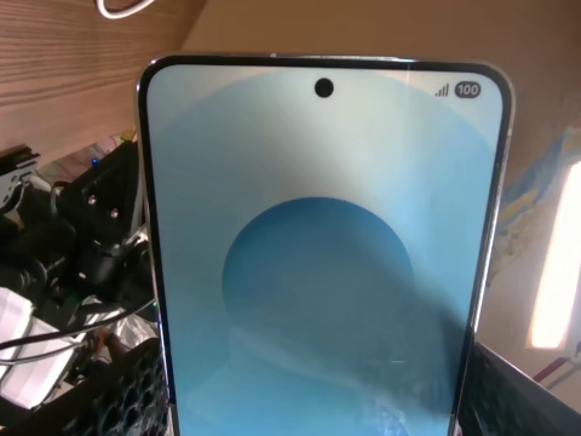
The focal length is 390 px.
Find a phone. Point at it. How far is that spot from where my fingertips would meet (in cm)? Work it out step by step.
Where the fingertips would meet: pixel (311, 358), depth ≈ 9.5 cm
Phone: pixel (323, 158), depth ≈ 7.4 cm
Ahead = object depth − fingertip depth = 7.4 − 9.5 = -2.1 cm
Right of the fingertips ≈ 0.3 cm
Down from the fingertips ≈ -4.5 cm
Total distance = √(ahead² + right² + down²) = √((-2.1)² + 0.3² + (-4.5)²) = 5.0 cm
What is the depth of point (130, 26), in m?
0.58
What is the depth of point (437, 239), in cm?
7.9
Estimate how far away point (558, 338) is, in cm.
261.4
